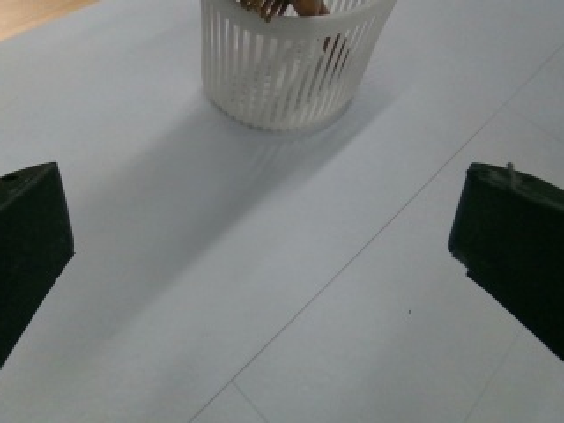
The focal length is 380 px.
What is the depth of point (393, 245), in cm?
23.5
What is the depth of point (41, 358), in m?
0.187
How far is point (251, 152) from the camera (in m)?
0.263
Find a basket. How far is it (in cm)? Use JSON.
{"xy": [295, 60], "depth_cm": 21.9}
